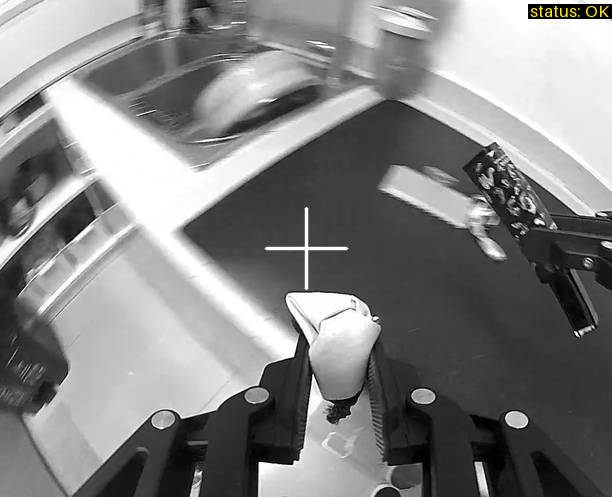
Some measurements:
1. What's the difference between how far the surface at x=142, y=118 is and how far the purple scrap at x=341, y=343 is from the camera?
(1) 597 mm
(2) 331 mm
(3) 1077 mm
(2) 331 mm
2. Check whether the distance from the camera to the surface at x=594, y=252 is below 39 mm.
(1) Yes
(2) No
(2) No
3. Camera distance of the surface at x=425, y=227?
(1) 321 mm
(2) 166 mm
(1) 321 mm
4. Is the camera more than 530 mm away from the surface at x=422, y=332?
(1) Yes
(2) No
(2) No
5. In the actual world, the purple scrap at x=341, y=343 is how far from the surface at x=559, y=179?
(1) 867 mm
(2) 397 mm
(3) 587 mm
(3) 587 mm
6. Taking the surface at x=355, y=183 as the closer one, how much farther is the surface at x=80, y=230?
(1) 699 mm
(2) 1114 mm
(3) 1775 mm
(1) 699 mm
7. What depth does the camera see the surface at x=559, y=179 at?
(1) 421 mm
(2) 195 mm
(1) 421 mm
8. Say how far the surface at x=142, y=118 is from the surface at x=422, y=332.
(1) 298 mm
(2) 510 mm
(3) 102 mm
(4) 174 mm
(2) 510 mm
